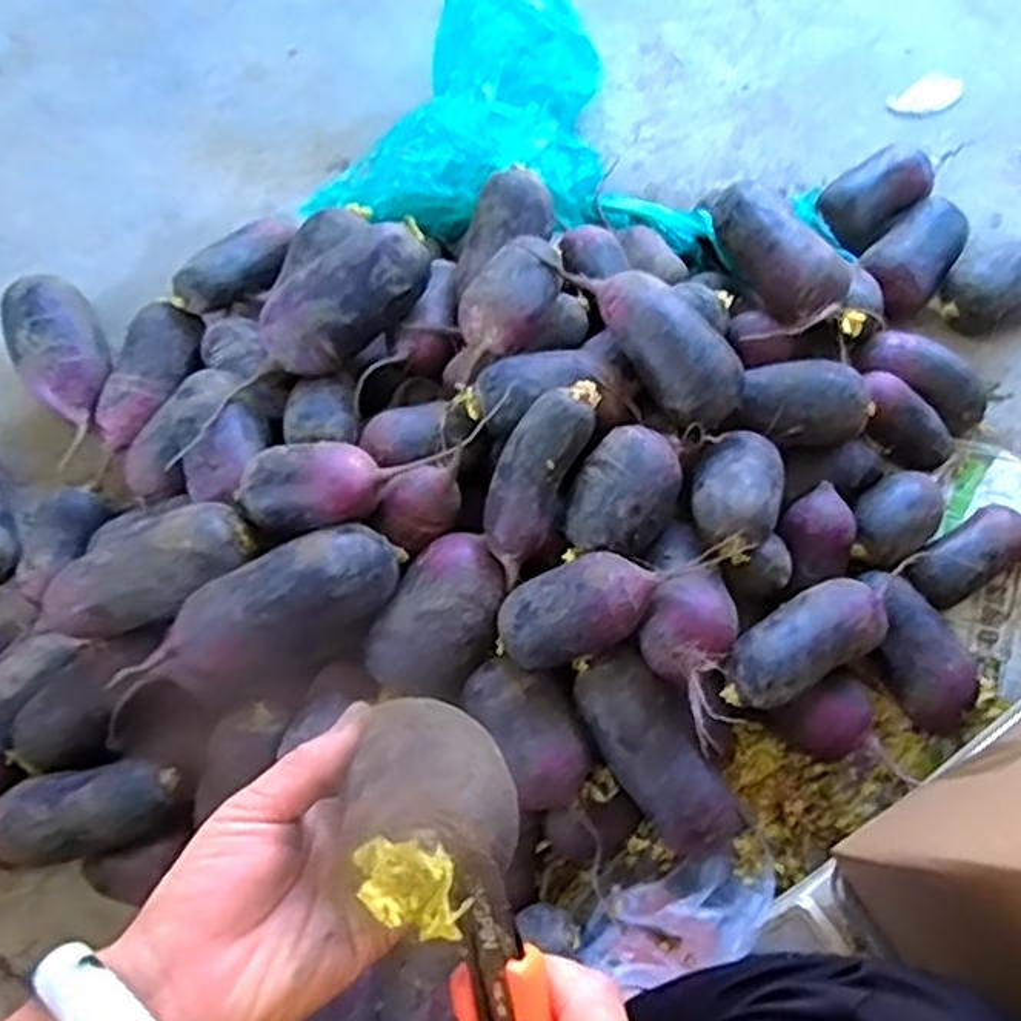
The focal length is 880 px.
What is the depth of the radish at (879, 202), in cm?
85.7
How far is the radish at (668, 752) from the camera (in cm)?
62.1
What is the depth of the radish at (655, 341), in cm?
66.3
